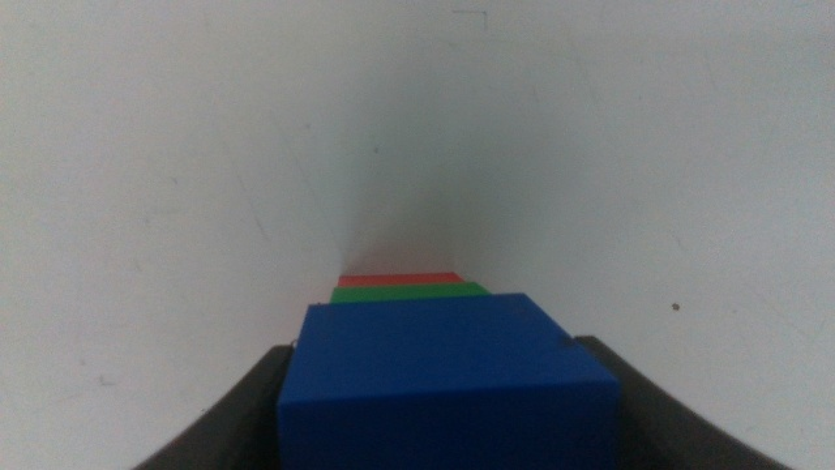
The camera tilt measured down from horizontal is 83°.
